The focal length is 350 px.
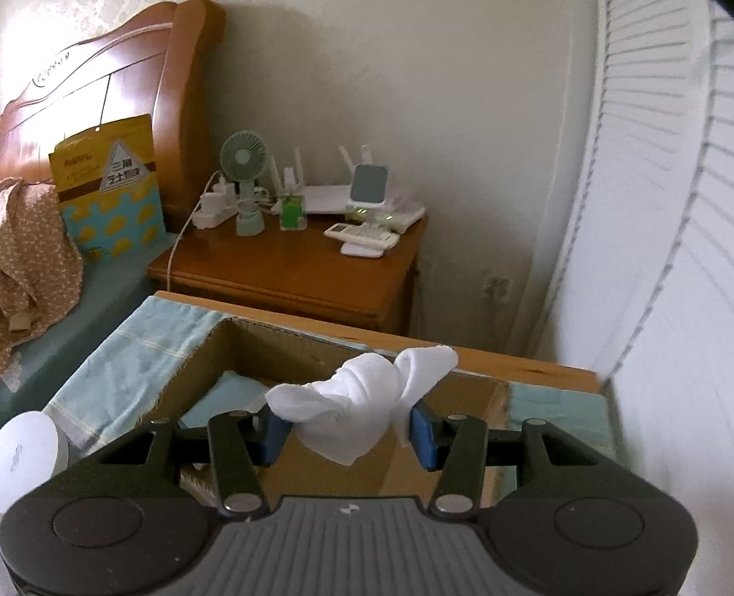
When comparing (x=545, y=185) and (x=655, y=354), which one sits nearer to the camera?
(x=655, y=354)

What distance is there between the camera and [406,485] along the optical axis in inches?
9.01

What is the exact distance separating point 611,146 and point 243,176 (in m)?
0.691

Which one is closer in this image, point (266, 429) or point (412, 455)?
point (266, 429)

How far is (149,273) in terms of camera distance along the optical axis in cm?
62.0

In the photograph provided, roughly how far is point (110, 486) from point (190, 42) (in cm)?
90.0

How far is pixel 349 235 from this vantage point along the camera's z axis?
0.640 meters

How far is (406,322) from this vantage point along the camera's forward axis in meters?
0.943

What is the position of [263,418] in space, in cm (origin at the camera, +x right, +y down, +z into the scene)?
(-3.0, 3.5, 9.7)

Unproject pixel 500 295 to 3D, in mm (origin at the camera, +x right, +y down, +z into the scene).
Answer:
(348, -9, 887)

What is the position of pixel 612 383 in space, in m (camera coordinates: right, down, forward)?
(0.281, 0.092, 0.328)

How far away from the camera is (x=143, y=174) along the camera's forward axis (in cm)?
64.9

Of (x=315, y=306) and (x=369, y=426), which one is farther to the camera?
(x=315, y=306)

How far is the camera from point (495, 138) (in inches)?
27.01

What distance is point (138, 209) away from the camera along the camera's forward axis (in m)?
0.673

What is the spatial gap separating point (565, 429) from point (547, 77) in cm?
68.4

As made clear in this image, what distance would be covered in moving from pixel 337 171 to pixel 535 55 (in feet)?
1.772

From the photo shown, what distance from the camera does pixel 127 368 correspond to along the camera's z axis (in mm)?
318

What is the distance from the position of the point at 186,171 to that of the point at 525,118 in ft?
2.469

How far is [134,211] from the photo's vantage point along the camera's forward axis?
665 millimetres

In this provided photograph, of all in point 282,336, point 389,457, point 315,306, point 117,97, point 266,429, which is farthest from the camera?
point 117,97

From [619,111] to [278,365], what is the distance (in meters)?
0.635

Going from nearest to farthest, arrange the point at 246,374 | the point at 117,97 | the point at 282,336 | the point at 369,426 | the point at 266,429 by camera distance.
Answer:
1. the point at 266,429
2. the point at 369,426
3. the point at 282,336
4. the point at 246,374
5. the point at 117,97
